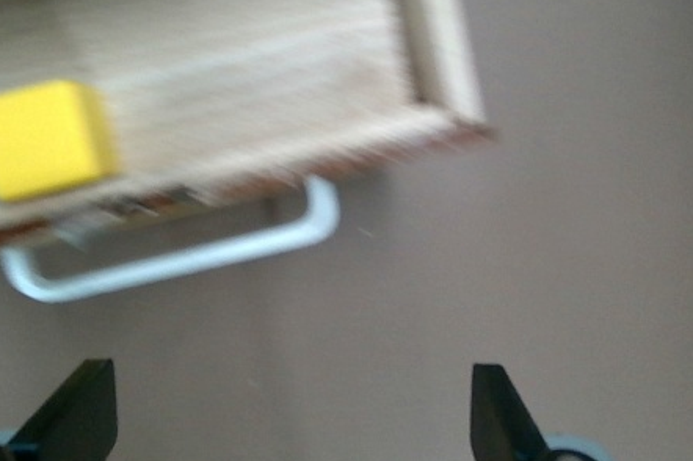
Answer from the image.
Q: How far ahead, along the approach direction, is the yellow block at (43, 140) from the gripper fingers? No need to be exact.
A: I'd say 12 cm.
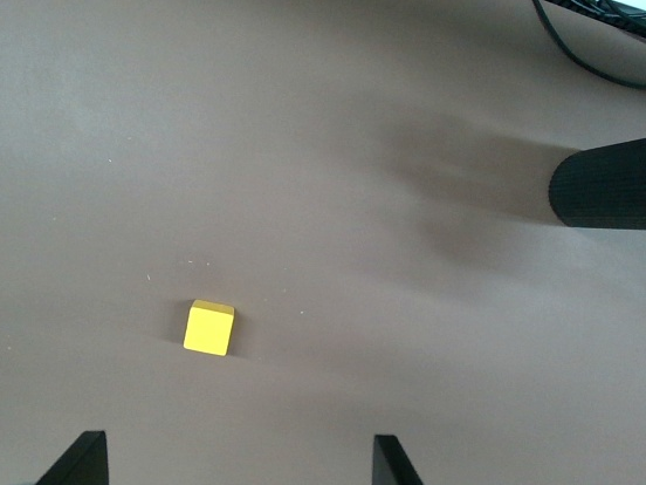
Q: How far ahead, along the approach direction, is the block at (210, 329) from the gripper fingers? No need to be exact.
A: I'd say 35 cm.
